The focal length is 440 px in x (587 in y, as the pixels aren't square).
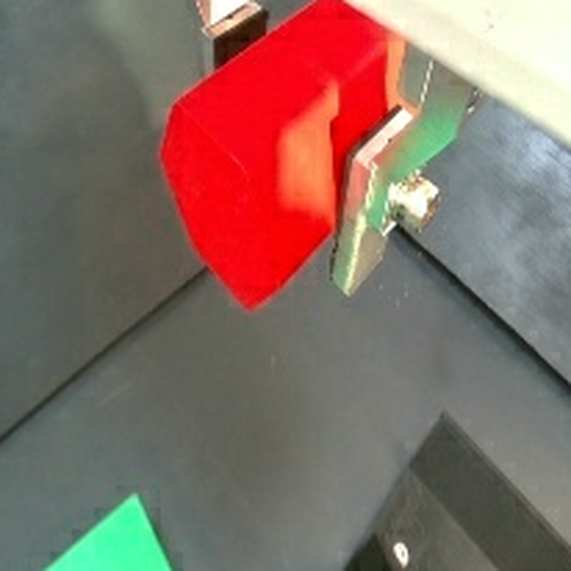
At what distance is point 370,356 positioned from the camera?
37.3cm

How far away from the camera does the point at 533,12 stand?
2.47 inches

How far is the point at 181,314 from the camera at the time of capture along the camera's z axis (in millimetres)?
366

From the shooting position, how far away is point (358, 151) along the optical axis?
0.368 feet

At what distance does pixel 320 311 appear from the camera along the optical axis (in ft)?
1.269

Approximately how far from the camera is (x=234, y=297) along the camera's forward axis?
381 mm

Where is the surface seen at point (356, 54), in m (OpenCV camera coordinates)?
(0.020, -0.050, 0.126)

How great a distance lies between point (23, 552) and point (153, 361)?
12.8 cm

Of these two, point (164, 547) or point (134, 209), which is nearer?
point (164, 547)

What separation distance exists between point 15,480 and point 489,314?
0.403 m

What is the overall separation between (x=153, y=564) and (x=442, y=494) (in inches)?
7.94

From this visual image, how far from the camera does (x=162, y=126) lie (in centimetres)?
34.9

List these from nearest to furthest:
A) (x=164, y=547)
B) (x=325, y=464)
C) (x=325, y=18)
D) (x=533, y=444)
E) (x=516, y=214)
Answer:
1. (x=325, y=18)
2. (x=164, y=547)
3. (x=325, y=464)
4. (x=533, y=444)
5. (x=516, y=214)

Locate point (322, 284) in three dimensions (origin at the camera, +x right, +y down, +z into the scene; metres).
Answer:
(0.034, -0.001, 0.402)

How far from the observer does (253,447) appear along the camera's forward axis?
1.056 ft

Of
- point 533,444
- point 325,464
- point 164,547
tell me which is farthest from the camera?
point 533,444

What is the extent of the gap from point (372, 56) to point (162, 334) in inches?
10.73

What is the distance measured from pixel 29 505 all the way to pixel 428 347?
1.057 feet

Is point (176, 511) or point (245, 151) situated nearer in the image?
point (245, 151)

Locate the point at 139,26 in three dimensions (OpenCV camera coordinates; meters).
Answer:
(-0.114, -0.152, 0.332)

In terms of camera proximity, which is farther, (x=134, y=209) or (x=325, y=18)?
(x=134, y=209)

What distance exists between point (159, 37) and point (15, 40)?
104mm

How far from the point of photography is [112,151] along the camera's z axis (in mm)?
326
